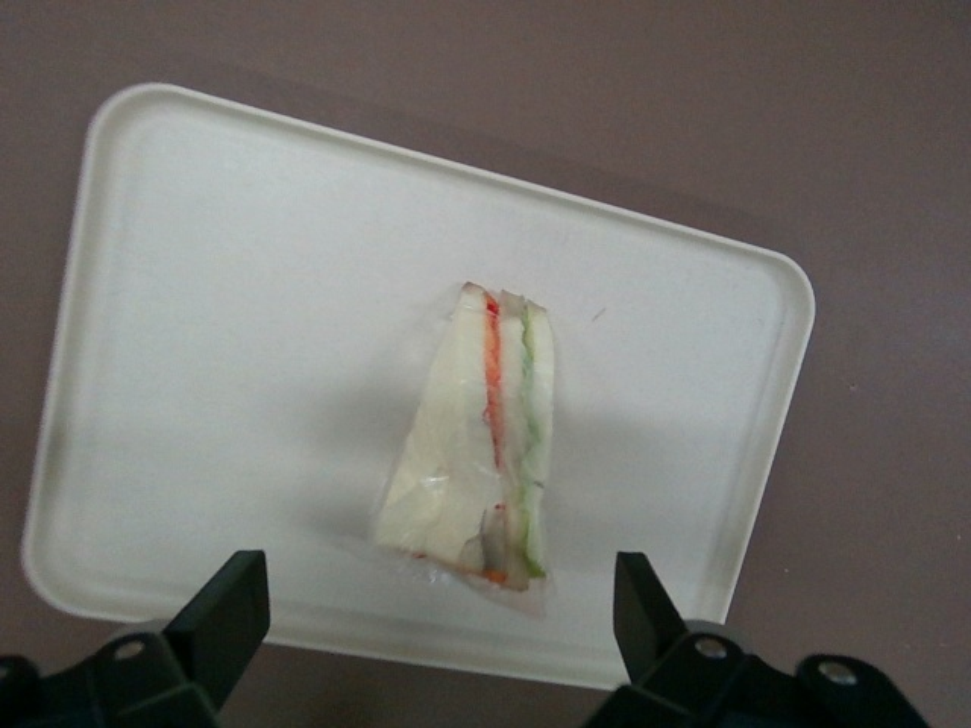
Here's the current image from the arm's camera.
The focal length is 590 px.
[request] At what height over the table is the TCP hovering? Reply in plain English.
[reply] The tips are 157 millimeters up.
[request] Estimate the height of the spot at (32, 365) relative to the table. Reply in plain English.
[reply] It's 0 millimeters up.
